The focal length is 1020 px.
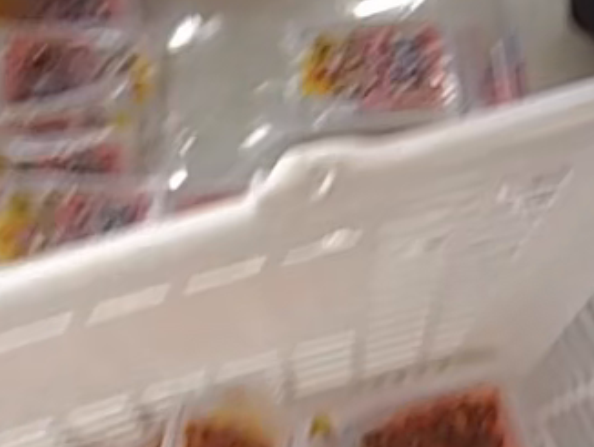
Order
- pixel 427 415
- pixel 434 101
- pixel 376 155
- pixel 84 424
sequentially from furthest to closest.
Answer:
1. pixel 434 101
2. pixel 427 415
3. pixel 84 424
4. pixel 376 155

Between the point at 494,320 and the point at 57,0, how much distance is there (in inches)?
11.62

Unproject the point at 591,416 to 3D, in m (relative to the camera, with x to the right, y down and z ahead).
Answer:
(0.127, 0.084, 0.440)

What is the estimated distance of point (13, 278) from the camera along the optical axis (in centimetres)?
30.9

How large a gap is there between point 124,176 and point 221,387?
134 millimetres

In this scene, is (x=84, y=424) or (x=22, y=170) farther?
(x=22, y=170)

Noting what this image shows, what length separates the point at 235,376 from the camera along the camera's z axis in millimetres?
441

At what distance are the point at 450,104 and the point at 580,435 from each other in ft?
0.621

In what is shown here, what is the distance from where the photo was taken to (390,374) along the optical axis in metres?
0.502

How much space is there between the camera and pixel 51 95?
1.794 ft

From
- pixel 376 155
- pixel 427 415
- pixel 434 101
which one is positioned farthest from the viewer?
pixel 434 101

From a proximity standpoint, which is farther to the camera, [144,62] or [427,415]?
[144,62]

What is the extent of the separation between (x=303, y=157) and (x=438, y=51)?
26.6 cm

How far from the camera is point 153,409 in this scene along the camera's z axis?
43.8cm

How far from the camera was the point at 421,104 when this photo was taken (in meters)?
0.553

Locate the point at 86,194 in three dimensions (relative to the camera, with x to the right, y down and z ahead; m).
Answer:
(-0.107, -0.015, 0.516)

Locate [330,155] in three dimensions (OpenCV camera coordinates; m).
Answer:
(0.010, -0.020, 0.309)

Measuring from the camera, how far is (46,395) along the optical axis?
0.427 meters

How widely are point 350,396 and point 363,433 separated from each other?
0.065ft

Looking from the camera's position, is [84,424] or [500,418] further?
[500,418]

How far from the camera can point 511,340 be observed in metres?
0.488

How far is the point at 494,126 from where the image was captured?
12.17 inches

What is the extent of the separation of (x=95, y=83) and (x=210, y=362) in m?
0.196
